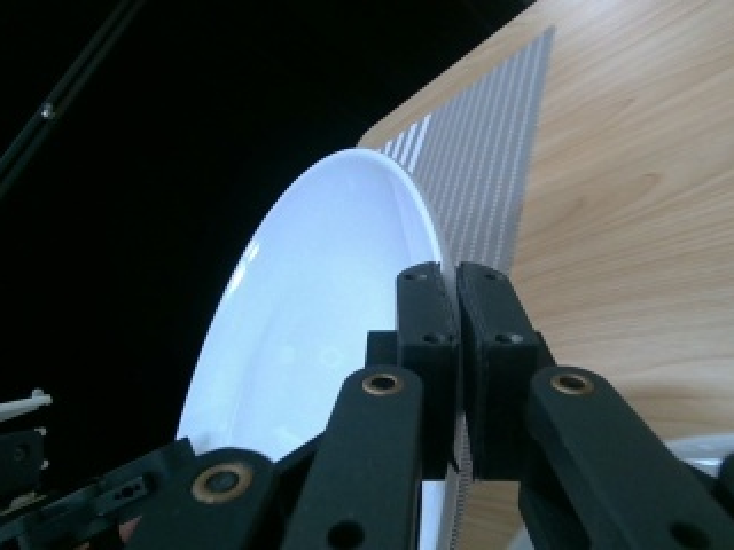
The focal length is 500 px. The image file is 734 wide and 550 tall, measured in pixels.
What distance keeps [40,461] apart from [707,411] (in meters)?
0.328

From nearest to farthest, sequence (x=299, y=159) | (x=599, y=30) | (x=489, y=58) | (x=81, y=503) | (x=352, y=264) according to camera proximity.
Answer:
1. (x=352, y=264)
2. (x=81, y=503)
3. (x=599, y=30)
4. (x=489, y=58)
5. (x=299, y=159)

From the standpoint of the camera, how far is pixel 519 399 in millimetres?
74

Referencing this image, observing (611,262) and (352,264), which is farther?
(611,262)

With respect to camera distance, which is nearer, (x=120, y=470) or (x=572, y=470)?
(x=572, y=470)

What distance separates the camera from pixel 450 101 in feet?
1.570

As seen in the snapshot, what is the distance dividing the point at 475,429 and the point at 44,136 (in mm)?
1178

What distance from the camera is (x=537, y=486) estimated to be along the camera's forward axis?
0.227 ft

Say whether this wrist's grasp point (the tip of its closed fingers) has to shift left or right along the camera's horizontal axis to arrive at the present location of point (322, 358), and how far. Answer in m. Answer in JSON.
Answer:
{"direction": "left", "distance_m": 0.036}

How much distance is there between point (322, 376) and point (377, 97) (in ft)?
4.347

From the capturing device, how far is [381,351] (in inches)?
3.47

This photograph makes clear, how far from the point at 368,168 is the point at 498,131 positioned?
234 millimetres

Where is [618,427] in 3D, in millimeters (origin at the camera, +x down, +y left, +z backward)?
(18, -30, -58)

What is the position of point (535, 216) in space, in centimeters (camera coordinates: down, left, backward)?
(-3.5, -10.2, -29.4)

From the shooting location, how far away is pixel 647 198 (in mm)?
230

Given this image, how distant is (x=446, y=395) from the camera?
0.252 ft

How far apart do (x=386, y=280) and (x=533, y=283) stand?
123mm

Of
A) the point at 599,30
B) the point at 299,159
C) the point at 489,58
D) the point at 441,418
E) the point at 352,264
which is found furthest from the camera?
the point at 299,159

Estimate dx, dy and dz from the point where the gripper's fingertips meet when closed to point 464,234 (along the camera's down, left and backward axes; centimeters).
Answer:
(-3.5, -5.1, -23.8)

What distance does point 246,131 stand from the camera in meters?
1.250

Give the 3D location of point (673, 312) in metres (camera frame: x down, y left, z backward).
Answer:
(0.015, -0.125, -0.194)

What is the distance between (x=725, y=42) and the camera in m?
0.232

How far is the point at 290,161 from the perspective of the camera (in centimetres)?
131.6

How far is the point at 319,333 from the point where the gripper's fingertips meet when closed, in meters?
0.105

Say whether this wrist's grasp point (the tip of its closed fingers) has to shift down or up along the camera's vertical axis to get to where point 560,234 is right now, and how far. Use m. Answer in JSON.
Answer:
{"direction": "up", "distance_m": 0.029}

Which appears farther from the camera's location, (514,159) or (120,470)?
(514,159)

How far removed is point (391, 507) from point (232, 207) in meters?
1.252
